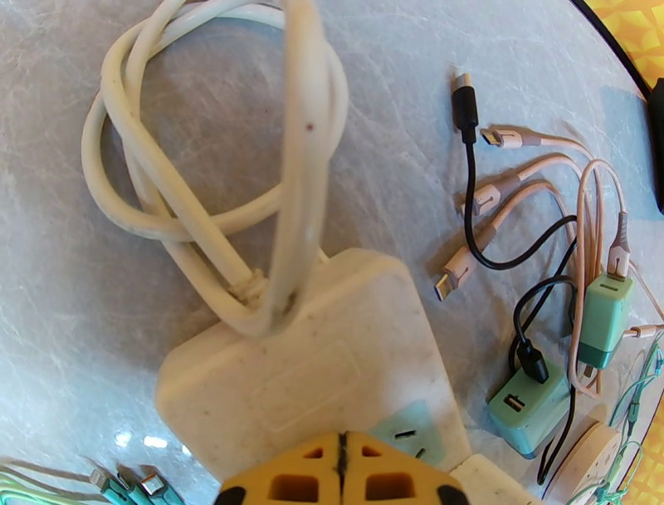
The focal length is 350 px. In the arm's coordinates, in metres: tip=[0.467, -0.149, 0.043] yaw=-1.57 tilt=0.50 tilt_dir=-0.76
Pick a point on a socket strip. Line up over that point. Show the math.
Socket strip: pixel (332, 365)
Going straight down, the gripper lands at: (310, 392)
Offset right in the image ~ -0.004 m
Offset up in the image ~ 0.023 m
Image right, in the arm's axes = (cos(yaw), sin(yaw)) = (cos(-1.57), sin(-1.57)) = (0.001, -1.000)
Image up, in the arm's axes = (-sin(yaw), cos(yaw)) = (1.000, 0.001)
Move = offset right * image right + offset up * image up = -0.004 * (0.001, -1.000) + 0.023 * (1.000, 0.001) = (0.023, 0.004) m
New position = tip + move = (0.467, -0.149) + (0.023, 0.004) = (0.490, -0.145) m
Length of the move = sqrt(0.023**2 + 0.004**2) = 0.023 m
Lined up to begin with (within 0.02 m)? 0.023 >= 0.02, so no
